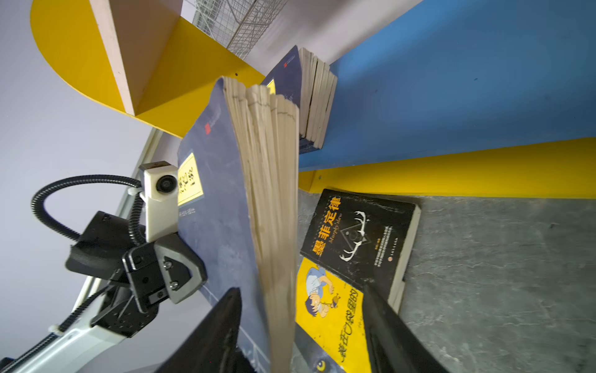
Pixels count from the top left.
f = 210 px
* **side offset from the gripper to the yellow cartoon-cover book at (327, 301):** Right 52 mm
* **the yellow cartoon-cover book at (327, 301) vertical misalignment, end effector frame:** Down 265 mm
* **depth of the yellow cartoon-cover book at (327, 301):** 378 mm
